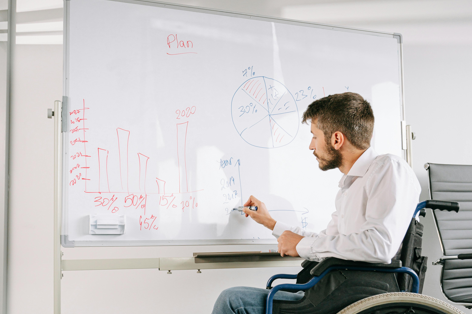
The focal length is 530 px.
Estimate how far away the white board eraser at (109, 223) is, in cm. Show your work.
Opposite edges: (89, 224), (124, 223)
Physical size ≈ 12.3 cm
Size in pixels = √((124 - 89)² + (224 - 223)²) = 35 px
Depth = focal length · physical size / size in pixels = 530 · 12.3 / 35 = 186.3 cm
